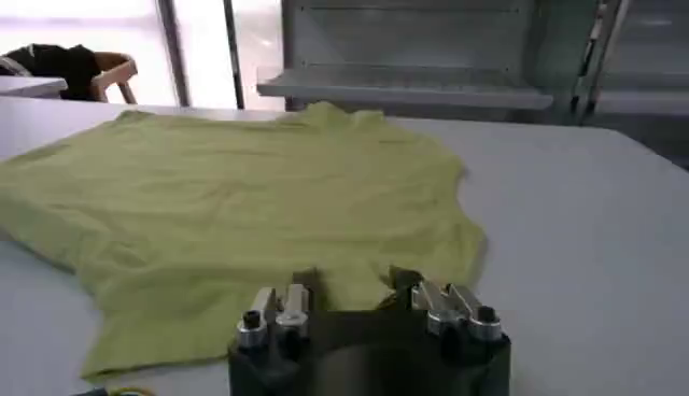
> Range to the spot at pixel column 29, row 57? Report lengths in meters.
I'd estimate 1.596 m.
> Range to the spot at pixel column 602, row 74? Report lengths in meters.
I'd estimate 0.887 m.
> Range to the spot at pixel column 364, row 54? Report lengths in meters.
I'd estimate 1.403 m.
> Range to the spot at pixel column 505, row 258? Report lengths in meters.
I'd estimate 0.257 m.
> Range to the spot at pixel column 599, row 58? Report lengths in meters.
I'd estimate 0.867 m.
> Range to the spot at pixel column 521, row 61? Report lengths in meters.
I'd estimate 1.310 m.
